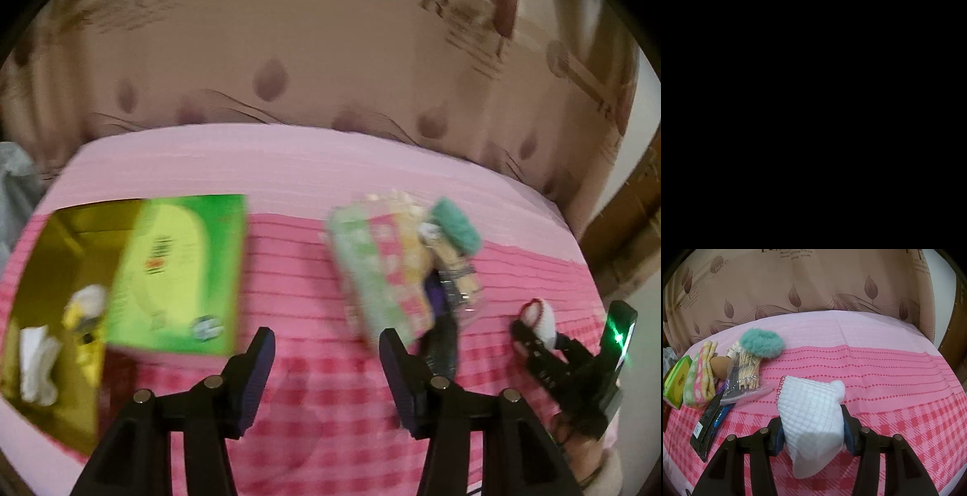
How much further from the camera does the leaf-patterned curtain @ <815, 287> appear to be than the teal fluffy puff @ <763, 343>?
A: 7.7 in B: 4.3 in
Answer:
B
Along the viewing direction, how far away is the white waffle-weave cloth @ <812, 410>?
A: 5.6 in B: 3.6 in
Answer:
B
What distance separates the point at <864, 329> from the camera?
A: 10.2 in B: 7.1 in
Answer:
A
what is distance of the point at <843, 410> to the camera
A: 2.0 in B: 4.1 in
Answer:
B
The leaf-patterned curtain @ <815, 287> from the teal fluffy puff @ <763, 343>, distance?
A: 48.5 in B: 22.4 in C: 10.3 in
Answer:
C
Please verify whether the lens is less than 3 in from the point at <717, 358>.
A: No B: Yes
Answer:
A
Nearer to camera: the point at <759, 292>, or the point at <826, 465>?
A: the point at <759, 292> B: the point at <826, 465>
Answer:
B
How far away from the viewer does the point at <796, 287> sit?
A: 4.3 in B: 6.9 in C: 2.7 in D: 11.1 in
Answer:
D
